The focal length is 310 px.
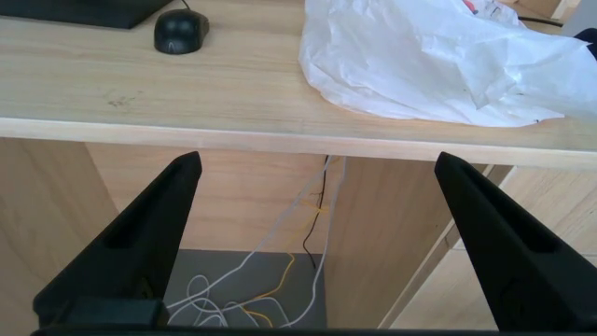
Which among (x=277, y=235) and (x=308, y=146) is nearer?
(x=308, y=146)

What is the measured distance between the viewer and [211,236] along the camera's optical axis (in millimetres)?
1128

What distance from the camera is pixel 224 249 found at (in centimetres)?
118.5

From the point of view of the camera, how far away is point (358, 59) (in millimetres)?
260

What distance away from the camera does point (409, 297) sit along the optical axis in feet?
1.495

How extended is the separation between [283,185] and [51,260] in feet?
2.022

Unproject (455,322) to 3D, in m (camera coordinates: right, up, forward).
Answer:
(0.254, -0.243, 0.500)

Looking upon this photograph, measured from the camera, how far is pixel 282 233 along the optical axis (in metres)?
1.100

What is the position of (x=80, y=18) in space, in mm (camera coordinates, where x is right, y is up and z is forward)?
(-269, 191, 374)

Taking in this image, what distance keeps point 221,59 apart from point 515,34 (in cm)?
25.7

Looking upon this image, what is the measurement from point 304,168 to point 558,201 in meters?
0.639

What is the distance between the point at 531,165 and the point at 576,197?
0.091 metres

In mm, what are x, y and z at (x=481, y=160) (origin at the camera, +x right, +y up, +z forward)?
(150, 11, 254)

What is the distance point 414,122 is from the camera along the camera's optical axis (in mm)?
259

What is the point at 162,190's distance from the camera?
3.95 inches

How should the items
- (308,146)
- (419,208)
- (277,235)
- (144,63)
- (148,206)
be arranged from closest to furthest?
(148,206), (308,146), (144,63), (419,208), (277,235)

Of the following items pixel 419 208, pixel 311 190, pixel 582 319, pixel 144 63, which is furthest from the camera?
pixel 311 190

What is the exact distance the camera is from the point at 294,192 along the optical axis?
96.0 cm

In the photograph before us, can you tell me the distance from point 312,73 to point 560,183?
0.253 meters

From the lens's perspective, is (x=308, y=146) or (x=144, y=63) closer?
(x=308, y=146)

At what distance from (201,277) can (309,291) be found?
1.293 ft

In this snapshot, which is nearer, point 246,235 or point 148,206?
point 148,206

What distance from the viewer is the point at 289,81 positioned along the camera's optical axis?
29.7 centimetres
